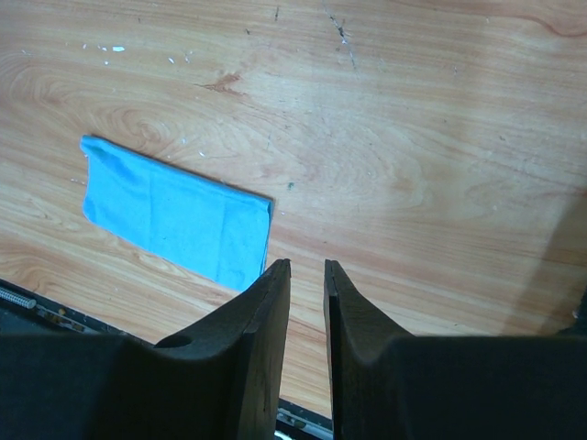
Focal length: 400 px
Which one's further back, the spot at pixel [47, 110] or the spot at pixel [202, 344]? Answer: spot at pixel [47, 110]
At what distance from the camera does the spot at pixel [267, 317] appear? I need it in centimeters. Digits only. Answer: 9.4
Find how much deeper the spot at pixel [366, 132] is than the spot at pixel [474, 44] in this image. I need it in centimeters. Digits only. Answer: 3.1
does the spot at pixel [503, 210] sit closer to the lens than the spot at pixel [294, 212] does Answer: Yes
